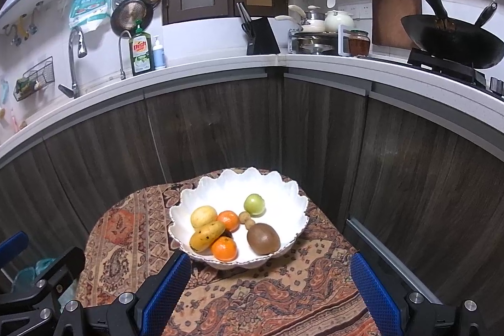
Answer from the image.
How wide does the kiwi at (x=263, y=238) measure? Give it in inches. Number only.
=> 2.1
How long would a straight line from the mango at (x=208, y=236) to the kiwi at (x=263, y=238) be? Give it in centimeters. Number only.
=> 9.7
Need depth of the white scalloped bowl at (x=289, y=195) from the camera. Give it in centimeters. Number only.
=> 48.5
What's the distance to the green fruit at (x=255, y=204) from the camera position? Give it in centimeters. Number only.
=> 47.0
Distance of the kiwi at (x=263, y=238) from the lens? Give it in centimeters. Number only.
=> 37.8
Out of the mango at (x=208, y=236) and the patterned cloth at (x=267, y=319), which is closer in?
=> patterned cloth
